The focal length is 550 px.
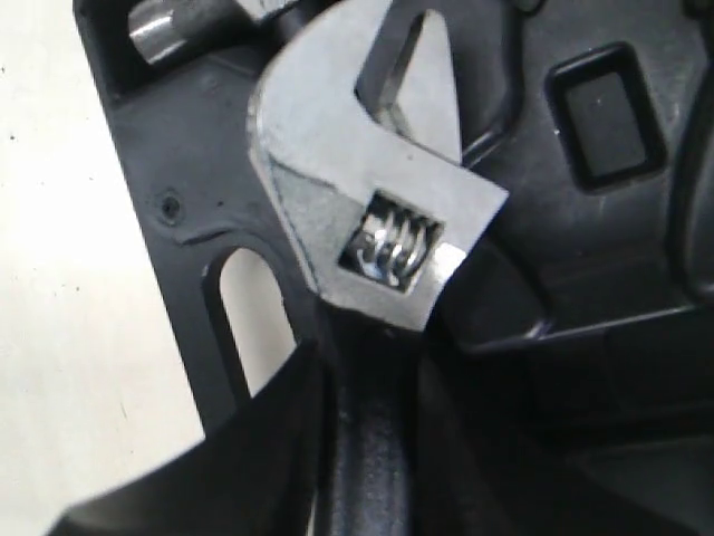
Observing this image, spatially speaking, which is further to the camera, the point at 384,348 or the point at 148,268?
the point at 148,268

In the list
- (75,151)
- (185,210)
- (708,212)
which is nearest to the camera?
(708,212)

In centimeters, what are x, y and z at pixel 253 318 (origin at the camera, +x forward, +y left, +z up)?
(17.1, 3.2, -2.3)

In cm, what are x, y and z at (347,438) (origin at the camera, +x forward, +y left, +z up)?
(10.4, 0.2, -3.6)

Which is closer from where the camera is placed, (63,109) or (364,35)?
(364,35)

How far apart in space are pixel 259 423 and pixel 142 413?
0.443 ft

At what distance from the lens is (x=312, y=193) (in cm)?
10.1

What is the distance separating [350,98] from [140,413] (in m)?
0.149

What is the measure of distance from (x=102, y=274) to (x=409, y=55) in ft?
0.459

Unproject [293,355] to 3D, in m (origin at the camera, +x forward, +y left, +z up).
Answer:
(0.106, 0.012, -0.021)

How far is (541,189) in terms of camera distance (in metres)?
0.113

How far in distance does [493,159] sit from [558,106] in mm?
16

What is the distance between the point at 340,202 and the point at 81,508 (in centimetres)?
6.2

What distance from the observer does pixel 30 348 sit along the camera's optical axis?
0.709 feet

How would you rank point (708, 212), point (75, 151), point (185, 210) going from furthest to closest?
1. point (75, 151)
2. point (185, 210)
3. point (708, 212)

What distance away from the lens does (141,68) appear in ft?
0.493

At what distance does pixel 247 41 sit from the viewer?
0.136 meters

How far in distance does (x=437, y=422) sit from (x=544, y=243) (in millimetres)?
44

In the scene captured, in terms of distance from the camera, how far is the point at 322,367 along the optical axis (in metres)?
0.107

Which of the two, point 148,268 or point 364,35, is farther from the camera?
point 148,268

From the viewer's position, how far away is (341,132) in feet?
0.332

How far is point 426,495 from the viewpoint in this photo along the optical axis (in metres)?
0.103

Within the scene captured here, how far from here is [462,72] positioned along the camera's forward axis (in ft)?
0.376
